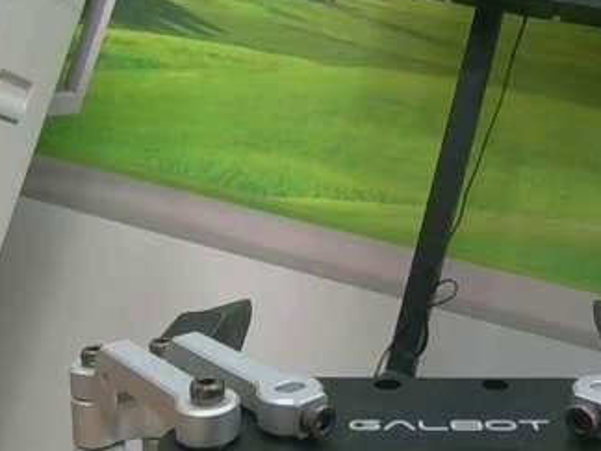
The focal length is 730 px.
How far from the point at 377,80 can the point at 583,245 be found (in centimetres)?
45.7

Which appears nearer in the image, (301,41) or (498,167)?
(498,167)

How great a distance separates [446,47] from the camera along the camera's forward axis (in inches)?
49.19

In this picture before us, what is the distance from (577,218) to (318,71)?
0.53 metres

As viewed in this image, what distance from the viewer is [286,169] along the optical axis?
132.1cm

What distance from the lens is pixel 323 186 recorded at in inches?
51.02

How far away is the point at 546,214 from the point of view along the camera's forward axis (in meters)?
1.17

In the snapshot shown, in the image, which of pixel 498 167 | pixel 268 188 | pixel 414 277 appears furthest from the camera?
pixel 268 188

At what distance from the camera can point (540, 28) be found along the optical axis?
1.20 m

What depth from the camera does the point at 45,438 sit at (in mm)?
1417

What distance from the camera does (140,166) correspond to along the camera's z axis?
1415 mm

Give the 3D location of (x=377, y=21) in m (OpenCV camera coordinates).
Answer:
(0.140, -0.374, 1.296)

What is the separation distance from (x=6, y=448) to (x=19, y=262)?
336 mm

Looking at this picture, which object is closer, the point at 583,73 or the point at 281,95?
the point at 583,73

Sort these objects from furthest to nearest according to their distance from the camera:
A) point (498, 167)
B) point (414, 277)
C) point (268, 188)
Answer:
point (268, 188) > point (498, 167) > point (414, 277)

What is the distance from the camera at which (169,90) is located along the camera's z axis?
141.3cm

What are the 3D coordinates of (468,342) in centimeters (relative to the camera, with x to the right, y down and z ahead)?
(27.6, 19.0, 119.1)

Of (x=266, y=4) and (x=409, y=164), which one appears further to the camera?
(x=266, y=4)

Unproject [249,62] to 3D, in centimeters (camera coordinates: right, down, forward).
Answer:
(-9.5, -30.9, 136.7)

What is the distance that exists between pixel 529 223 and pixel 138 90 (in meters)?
0.78

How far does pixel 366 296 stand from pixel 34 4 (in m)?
0.71

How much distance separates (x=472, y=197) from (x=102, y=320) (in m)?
0.71

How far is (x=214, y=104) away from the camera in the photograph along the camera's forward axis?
1.38 m
